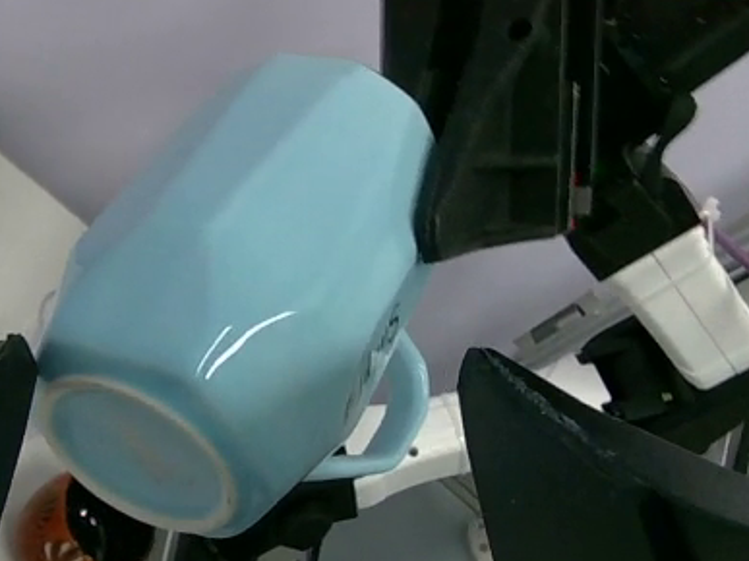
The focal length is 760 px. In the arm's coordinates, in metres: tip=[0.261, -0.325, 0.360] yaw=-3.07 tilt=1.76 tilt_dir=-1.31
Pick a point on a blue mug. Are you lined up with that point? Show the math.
Blue mug: pixel (227, 331)
Going straight down, the gripper lands at: (243, 359)
Gap right in the image ≈ -0.007 m
Gap up in the image ≈ 0.000 m
Image right, in the arm's axes = (cos(yaw), sin(yaw)) = (cos(-3.07), sin(-3.07)) = (-0.997, -0.072)
Image up, in the arm's axes = (-sin(yaw), cos(yaw)) = (0.072, -0.997)
Move = gap right × image right + gap up × image up = -0.007 × (-0.997, -0.072) + 0.000 × (0.072, -0.997) = (0.007, 0.001) m
Target = tip + move = (0.261, -0.325) + (0.007, 0.001) = (0.268, -0.324) m
Length of the move = √(0.007² + 0.001²) = 0.007 m
Lined up (within 0.02 m)? 0.007 < 0.02, so yes
